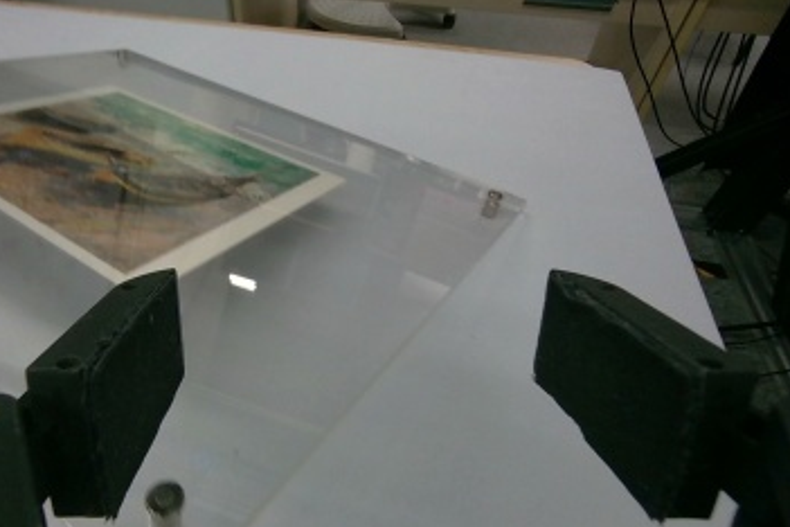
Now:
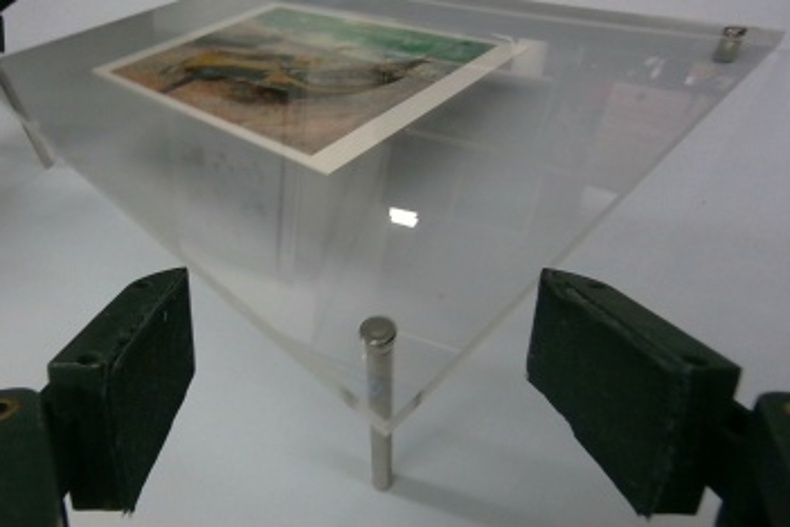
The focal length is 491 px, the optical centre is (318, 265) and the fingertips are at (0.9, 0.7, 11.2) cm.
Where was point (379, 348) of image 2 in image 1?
[164, 518]
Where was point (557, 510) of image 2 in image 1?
out of view
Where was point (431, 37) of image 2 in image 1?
[262, 154]
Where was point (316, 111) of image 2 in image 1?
[138, 221]
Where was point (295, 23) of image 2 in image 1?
[133, 114]
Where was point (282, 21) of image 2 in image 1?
[119, 109]
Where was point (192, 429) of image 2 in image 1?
out of view
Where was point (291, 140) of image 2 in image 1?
[106, 253]
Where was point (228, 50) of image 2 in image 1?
[54, 132]
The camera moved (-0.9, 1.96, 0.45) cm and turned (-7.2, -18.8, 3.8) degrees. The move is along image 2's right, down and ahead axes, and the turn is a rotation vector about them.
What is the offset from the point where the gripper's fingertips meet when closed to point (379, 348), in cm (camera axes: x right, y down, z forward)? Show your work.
Match in image 1: (164, 518)
Lens distortion: small
Without the rotation = (164, 518) rotated by (7.2, 18.8, -3.8) degrees = (347, 439)
Disparity in y = 439 - 348 = 91 px
Pixels from centre = 439 - 265 = 174 px
Depth = (focal length * move down - pixels from centre * move ahead) / disparity = (491 * 1.96 - 174 * 0.45) / 91 = (962.36 - 78.3) / 91 = 884.06 / 91 = 9.7 cm
Right of the camera = (x - centre x) * depth / focal length = (379 - 318) * 9.7 / 491 = 1.2 cm
Down from the camera = (y - centre y) * depth / focal length = (348 - 265) * 9.7 / 491 = 1.6 cm
From the fingertips = (right, down, depth) - fingertips = (1.2, 1.6, 9.7) - (0.9, 0.7, 11.2) = (0.3, 0.9, -1.5) cm
Between the fingers? yes
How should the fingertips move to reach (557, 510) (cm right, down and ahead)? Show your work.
Match in image 1: out of view, so can't triangulate
Depth by eye: about 12.8 cm
Right of the camera = (x - centre x) * depth / focal length = (557 - 318) * 12.8 / 491 = 6.2 cm
Down from the camera = (y - centre y) * depth / focal length = (510 - 265) * 12.8 / 491 = 6.4 cm
From the fingertips = (right, down, depth) - fingertips = (6.2, 6.4, 12.8) - (0.9, 0.7, 11.2) = (5.3, 5.7, 1.6) cm
Between the fingers? no
